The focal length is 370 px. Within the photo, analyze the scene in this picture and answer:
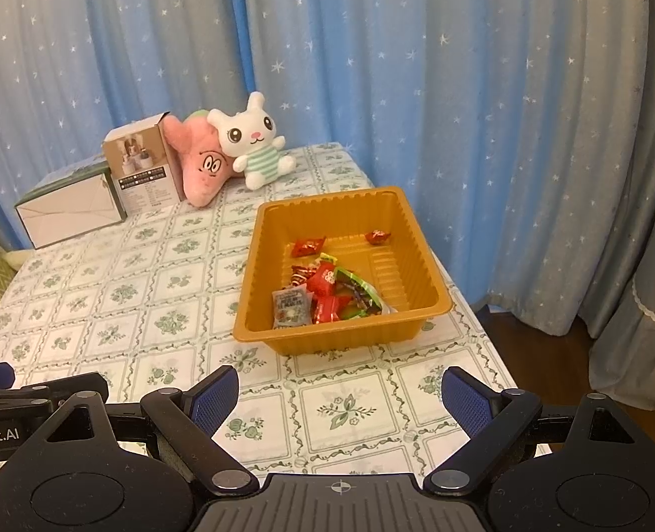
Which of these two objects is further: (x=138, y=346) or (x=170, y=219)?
(x=170, y=219)

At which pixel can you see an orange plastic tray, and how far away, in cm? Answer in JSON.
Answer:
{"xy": [421, 257], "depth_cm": 40.9}

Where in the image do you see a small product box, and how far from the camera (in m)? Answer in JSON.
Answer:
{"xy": [142, 169], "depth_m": 0.693}

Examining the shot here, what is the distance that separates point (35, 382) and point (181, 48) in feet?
2.69

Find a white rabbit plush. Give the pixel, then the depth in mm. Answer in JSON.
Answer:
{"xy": [254, 144], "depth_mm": 694}

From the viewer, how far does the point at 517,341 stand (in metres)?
1.26

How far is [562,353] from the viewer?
1.18 metres

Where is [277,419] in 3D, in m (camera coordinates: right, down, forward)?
(-0.049, 0.149, 0.341)

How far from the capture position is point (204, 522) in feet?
0.14

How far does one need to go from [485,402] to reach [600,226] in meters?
1.14

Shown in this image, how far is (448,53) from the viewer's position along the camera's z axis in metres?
0.77

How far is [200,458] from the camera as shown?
6.2 centimetres

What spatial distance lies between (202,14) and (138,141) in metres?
0.34

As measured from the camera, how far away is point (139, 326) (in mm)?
468

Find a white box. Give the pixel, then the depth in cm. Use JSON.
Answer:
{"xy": [72, 209], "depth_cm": 67.9}

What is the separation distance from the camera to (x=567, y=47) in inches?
28.08

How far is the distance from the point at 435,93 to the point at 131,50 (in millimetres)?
809

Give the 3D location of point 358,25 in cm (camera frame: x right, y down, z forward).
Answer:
(7.0, -58.7, 77.4)

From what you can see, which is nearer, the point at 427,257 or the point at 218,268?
the point at 427,257

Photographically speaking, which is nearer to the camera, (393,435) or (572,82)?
(393,435)

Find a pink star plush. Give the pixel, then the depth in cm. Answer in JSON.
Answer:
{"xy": [202, 167], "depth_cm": 71.3}

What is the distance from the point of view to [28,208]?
645mm
